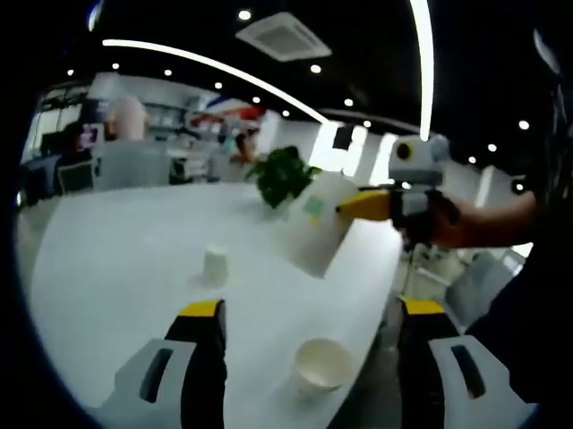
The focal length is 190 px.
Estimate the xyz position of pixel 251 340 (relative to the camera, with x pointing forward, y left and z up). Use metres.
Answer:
(0.273, 0.097, -0.209)

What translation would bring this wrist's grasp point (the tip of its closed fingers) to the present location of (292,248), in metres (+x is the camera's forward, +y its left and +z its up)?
(0.022, 0.009, 0.029)

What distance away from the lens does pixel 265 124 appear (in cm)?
569.0

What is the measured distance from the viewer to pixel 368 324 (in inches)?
14.73

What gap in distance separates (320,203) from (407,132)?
5.87 meters

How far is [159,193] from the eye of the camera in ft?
2.48

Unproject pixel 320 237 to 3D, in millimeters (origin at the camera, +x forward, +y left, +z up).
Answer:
(152, -11, -14)

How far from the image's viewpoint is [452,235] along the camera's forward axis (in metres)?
0.22

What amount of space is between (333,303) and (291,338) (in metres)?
0.16

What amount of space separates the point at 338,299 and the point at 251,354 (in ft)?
0.87

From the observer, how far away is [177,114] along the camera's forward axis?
3403mm

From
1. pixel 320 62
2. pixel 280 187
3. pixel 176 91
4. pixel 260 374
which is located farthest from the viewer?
pixel 176 91

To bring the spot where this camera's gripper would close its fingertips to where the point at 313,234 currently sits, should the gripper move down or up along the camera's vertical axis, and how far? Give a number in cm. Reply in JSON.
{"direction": "up", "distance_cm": 3.9}

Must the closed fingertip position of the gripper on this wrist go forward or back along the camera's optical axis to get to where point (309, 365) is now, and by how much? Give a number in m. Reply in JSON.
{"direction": "forward", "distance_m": 0.042}

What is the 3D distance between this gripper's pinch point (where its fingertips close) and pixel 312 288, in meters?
0.37

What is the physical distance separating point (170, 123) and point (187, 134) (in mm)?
593

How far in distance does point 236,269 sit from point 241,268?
0.01 metres

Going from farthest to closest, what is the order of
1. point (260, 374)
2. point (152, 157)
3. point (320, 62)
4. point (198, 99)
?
point (198, 99) > point (320, 62) > point (152, 157) > point (260, 374)

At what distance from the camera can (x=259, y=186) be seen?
2.812 ft

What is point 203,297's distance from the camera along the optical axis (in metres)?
0.33

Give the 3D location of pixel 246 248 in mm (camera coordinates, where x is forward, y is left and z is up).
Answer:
(559, 183, -88)

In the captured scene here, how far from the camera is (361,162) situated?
5.33 metres

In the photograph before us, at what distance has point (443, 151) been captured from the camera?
0.19 m

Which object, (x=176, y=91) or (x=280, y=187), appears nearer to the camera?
(x=280, y=187)

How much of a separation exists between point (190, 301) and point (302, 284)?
279 mm

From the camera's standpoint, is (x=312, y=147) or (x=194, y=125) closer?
(x=194, y=125)

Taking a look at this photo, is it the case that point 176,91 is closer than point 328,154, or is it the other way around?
point 176,91
